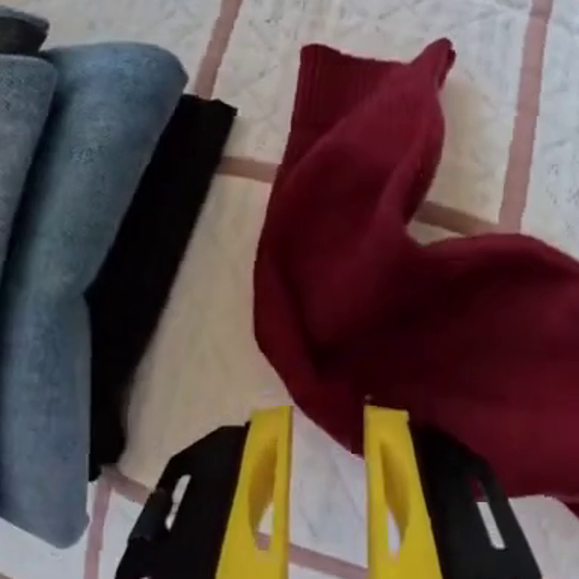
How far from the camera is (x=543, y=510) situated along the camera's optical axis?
8.14 inches

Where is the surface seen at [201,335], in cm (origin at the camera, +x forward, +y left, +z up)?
(26.5, 5.6, -2.8)

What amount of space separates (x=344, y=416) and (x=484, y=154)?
0.570ft

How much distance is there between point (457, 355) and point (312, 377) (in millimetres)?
83

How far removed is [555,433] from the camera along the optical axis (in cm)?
19.9

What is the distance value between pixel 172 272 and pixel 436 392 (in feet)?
0.59

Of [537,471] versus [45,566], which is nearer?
[537,471]

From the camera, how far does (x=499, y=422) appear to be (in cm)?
20.9

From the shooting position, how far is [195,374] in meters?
0.26

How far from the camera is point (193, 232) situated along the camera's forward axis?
27.4cm

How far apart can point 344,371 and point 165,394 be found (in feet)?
0.40

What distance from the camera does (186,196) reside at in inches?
10.59

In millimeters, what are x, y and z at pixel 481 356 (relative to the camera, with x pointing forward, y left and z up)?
(223, -109, -34)

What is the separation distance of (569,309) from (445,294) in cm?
7.4

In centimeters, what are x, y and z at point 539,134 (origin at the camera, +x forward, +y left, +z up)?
(22.8, -14.6, 10.3)

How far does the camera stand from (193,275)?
0.27 m

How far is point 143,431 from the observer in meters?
0.27

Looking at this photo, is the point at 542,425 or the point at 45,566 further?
the point at 45,566

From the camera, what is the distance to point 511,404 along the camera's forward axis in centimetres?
21.4

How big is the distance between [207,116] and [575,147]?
226 mm
